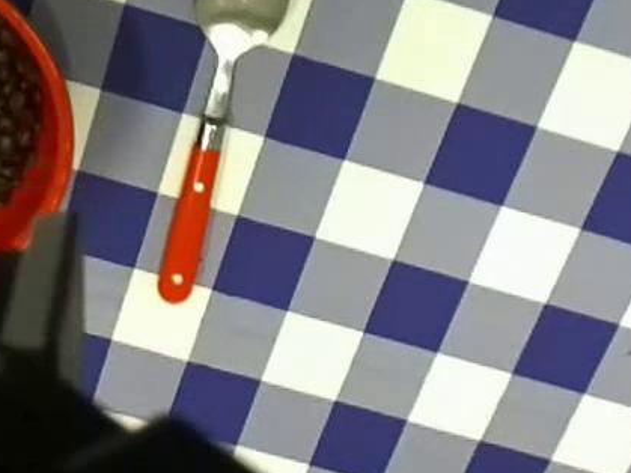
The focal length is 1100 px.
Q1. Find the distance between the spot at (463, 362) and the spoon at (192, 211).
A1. 6.5 in.

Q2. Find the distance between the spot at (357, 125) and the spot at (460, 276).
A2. 3.8 in.

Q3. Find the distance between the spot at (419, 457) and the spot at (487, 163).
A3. 6.8 in.

